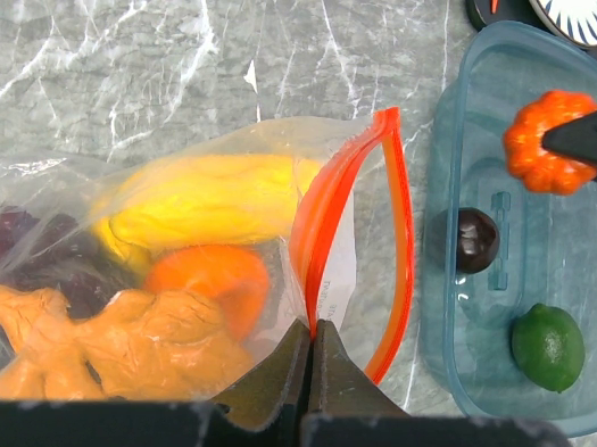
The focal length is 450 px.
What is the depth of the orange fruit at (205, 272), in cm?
24.4
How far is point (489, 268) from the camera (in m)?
0.465
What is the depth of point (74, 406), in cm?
3.4
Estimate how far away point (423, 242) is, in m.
0.430
